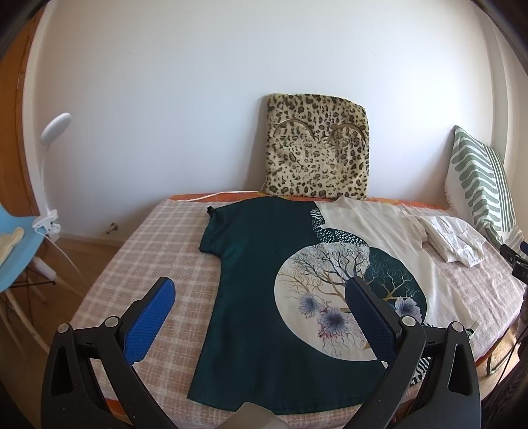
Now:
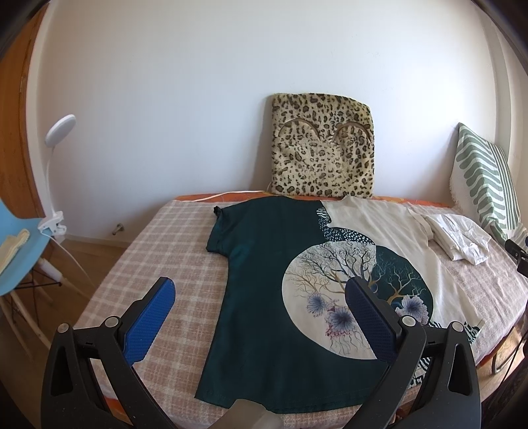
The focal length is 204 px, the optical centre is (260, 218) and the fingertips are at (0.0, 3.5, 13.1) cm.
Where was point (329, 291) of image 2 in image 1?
[322, 293]
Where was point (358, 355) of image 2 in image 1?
[351, 356]
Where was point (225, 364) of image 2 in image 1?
[216, 365]
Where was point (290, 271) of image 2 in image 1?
[282, 272]
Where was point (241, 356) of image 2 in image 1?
[232, 356]
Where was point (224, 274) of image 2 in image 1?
[216, 274]
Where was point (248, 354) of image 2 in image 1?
[240, 354]
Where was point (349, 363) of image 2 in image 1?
[341, 364]
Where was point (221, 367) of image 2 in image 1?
[213, 367]
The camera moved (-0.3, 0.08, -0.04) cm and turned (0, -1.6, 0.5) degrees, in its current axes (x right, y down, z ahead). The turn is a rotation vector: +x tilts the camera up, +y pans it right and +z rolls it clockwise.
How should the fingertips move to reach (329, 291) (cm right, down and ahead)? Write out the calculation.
Match in image 1: (322, 293)
Lens distortion: small
Corrected for the turn = (322, 293) rotated by (0, 1.6, -0.5) degrees = (329, 293)
Shift in y = 293 − 291 = 2 px, too small to triangulate
Estimated depth ≈ 30.1 cm
Right of the camera ≈ 11.3 cm
Down from the camera ≈ 11.8 cm
From the fingertips = (right, down, depth) − fingertips = (11.3, 11.8, 30.1) − (0.0, 3.5, 13.1) = (11.3, 8.3, 17.0) cm
Between the fingers? no
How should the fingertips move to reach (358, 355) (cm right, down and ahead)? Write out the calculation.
Match in image 1: (351, 356)
Lens distortion: too large to triangulate
Estimated depth ≈ 19.7 cm
Right of the camera ≈ 12.8 cm
Down from the camera ≈ 17.7 cm
From the fingertips = (right, down, depth) − fingertips = (12.8, 17.7, 19.7) − (0.0, 3.5, 13.1) = (12.8, 14.2, 6.6) cm
Between the fingers? no
